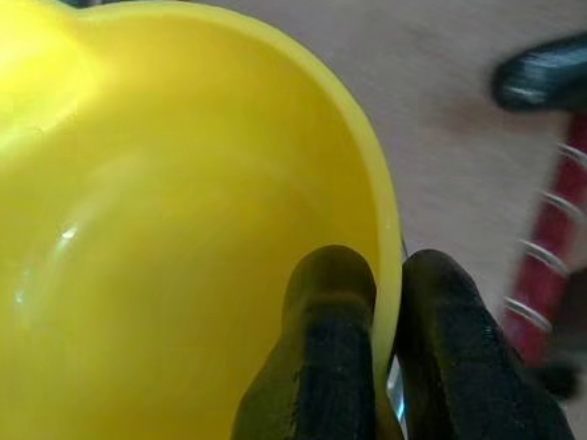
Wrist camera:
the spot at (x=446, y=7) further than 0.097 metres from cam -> Yep.
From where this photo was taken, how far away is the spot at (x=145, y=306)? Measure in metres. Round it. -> Maybe 0.14 metres.
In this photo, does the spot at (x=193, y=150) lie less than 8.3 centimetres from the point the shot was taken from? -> Nope.
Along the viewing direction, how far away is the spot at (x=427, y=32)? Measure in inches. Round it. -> 8 inches, roughly.
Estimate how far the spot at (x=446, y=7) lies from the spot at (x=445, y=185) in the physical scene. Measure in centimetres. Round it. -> ~7 centimetres
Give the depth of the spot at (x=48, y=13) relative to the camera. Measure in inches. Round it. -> The depth is 5 inches.
